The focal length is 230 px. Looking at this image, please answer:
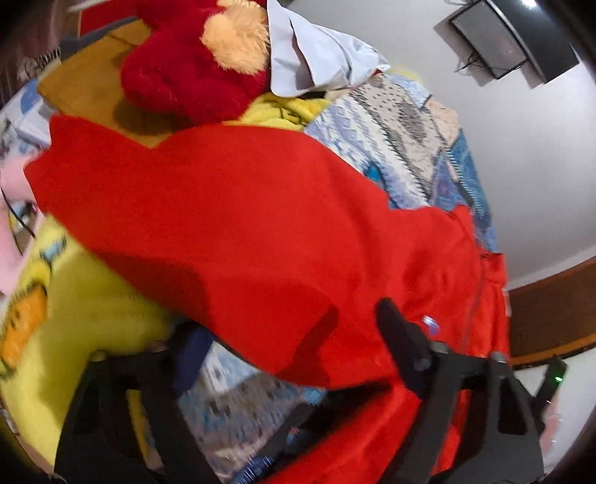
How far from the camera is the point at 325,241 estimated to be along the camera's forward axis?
0.518 ft

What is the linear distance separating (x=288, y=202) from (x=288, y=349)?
9.0 cm

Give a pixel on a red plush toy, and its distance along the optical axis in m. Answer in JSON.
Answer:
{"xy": [194, 71], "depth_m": 0.166}

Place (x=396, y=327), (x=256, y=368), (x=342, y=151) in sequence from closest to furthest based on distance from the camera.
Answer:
(x=396, y=327) → (x=256, y=368) → (x=342, y=151)

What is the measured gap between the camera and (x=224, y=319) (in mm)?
99

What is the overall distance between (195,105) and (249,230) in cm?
16.5

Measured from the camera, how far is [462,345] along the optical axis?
0.875 ft

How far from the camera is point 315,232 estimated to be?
0.153m

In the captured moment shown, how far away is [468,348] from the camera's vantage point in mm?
266

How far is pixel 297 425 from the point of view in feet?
0.480

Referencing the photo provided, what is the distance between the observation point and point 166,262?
91 millimetres

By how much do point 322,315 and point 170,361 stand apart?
0.093m

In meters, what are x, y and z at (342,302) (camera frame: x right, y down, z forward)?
(0.031, 0.045, 0.157)

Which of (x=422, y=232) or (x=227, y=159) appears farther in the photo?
(x=422, y=232)

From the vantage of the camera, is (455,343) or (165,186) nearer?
(165,186)

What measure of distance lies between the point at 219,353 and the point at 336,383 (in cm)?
8.3

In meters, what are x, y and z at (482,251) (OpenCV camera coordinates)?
(0.367, 0.022, 0.346)

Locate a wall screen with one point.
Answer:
(495, 41)

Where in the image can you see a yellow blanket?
[75, 309]

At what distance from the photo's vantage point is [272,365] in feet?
0.369
